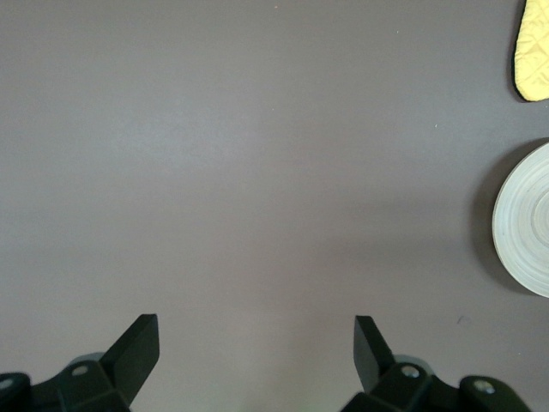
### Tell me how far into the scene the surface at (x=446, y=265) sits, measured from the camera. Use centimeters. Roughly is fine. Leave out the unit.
63

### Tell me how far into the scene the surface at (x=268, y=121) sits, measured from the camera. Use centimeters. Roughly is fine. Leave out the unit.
61

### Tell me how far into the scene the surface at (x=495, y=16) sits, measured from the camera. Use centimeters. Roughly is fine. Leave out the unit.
57

